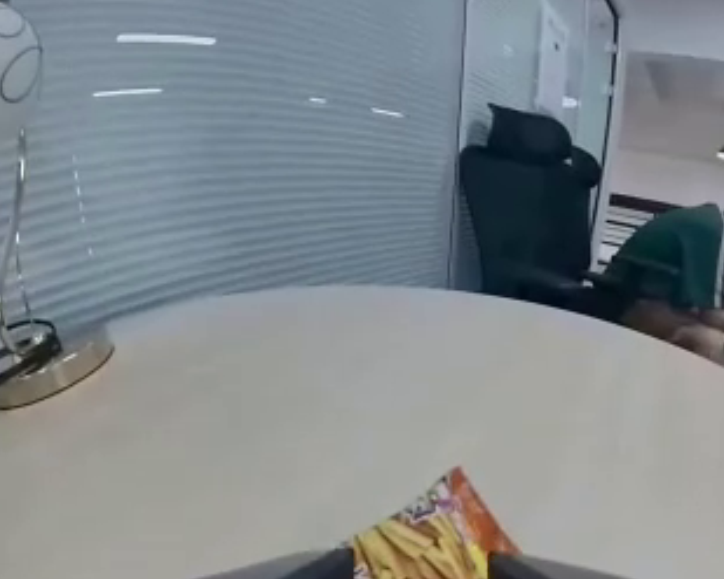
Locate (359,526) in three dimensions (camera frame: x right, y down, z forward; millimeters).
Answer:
(-4, 110, 143)

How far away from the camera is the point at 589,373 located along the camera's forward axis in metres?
0.27

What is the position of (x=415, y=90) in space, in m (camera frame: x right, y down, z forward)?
(0.123, -0.512, 0.883)

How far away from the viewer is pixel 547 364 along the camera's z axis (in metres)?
0.29

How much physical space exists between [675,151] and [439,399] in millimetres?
3708

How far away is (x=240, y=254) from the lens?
2.177 ft

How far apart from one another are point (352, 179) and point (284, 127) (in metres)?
0.19

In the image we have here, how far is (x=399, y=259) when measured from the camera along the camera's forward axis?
3.167 ft

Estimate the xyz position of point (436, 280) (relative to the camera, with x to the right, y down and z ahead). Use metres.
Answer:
(0.231, -0.033, 1.100)

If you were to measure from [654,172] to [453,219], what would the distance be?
290.7cm

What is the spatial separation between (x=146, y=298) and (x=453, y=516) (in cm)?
59.5

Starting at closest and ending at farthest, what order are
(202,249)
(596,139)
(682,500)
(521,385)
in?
(682,500) → (521,385) → (202,249) → (596,139)

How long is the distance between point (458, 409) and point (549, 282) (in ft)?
2.00

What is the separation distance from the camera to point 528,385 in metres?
0.26

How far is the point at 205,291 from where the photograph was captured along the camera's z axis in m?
0.63

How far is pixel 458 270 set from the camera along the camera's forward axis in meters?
1.17

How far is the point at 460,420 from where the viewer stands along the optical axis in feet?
0.71

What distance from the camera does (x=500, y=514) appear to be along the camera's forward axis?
14.0 centimetres

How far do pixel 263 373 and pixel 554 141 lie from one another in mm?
1248

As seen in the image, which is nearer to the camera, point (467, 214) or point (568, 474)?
point (568, 474)

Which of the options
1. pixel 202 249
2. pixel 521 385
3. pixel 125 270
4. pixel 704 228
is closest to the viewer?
pixel 521 385

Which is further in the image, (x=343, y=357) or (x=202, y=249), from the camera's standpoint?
(x=202, y=249)

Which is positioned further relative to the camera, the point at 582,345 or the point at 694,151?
the point at 694,151
